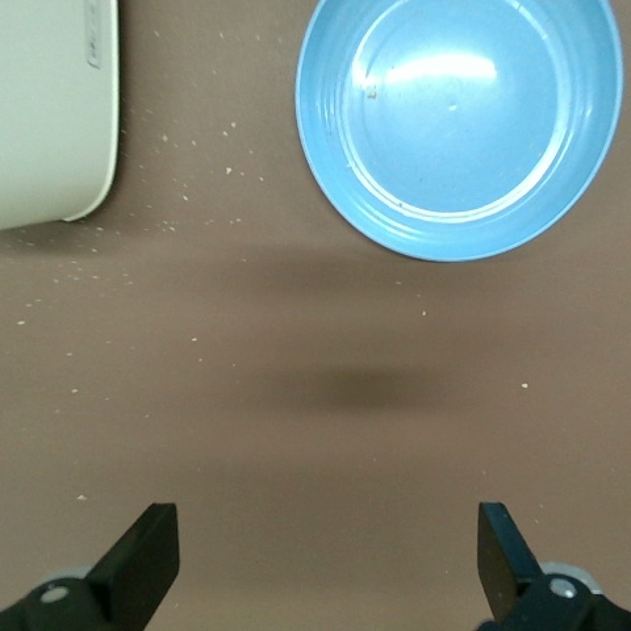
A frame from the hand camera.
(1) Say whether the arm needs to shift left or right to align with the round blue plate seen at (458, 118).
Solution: Right
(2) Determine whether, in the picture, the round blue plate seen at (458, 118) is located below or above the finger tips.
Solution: Above
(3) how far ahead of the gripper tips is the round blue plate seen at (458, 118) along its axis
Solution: About 18.4 cm
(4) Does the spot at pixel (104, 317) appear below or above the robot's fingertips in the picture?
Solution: Above
